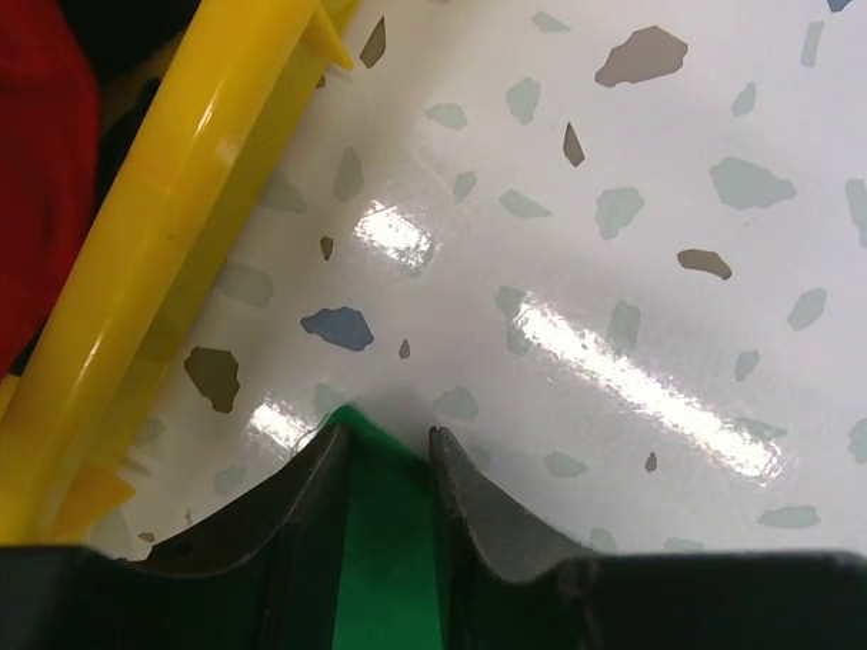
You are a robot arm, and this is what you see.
Operator: What side-to-side motion aligns the claw with the yellow tray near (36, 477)?
Robot: left: 6 centimeters
Operator: How close are the fingertips to the green cloth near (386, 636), distance-wise?
Robot: 6 centimeters
